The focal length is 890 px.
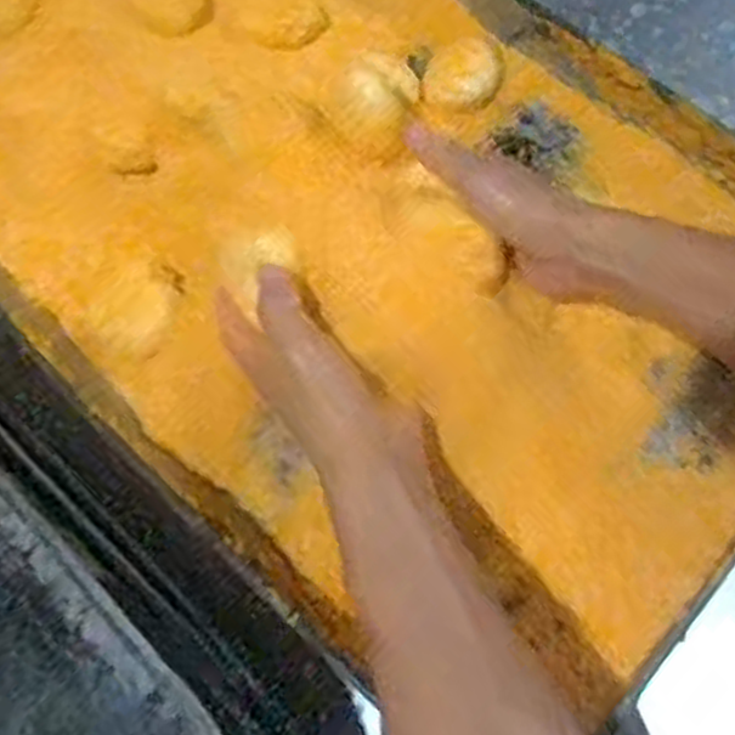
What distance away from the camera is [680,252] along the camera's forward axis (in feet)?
1.42

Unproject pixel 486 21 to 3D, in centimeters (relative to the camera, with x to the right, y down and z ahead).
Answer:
(8.6, -25.2, 61.3)

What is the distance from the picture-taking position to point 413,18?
653mm

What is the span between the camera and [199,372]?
0.59m

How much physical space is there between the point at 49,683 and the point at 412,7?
1.598 feet

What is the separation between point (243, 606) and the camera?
1.667 ft

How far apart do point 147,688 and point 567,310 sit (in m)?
0.30

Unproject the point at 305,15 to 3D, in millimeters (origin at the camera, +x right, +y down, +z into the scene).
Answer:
(-43, -261, 646)

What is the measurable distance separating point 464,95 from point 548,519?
287 millimetres

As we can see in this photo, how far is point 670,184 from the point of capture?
55.4 centimetres

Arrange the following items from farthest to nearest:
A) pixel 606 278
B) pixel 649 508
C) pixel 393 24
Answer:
1. pixel 393 24
2. pixel 649 508
3. pixel 606 278

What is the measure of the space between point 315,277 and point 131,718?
23.6 centimetres

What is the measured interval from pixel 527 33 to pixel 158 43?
0.851 ft

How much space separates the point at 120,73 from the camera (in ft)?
2.13

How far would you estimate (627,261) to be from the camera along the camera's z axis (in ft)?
1.46

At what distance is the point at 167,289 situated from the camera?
61.5 cm

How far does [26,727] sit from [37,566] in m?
0.08

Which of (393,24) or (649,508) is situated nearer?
(649,508)

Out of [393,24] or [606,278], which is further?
[393,24]

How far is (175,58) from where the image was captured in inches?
25.11

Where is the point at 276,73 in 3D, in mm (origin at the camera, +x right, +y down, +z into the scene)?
(-61, -209, 628)

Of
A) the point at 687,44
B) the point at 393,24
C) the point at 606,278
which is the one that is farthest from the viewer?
the point at 393,24
